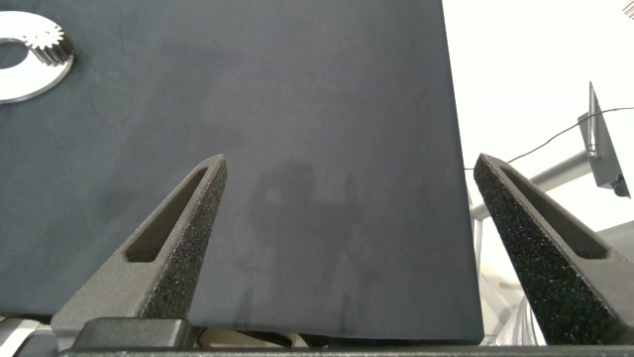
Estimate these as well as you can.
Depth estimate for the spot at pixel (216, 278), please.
Somewhere near 0.339 m.

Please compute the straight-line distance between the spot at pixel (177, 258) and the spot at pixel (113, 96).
approx 0.410 m

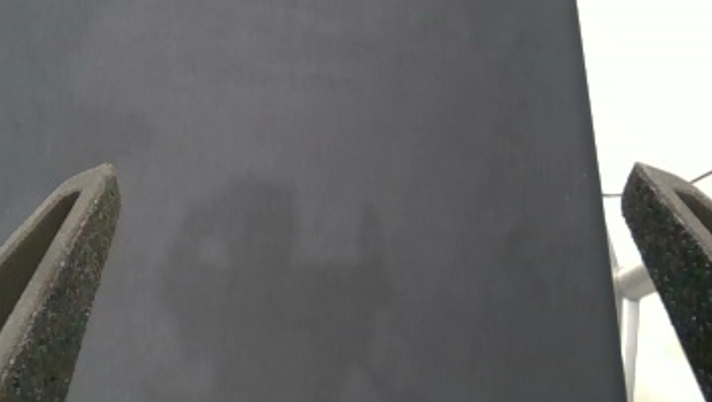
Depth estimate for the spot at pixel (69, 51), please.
Somewhere near 0.413 m.

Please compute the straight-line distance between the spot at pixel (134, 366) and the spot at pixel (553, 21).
approx 0.395 m

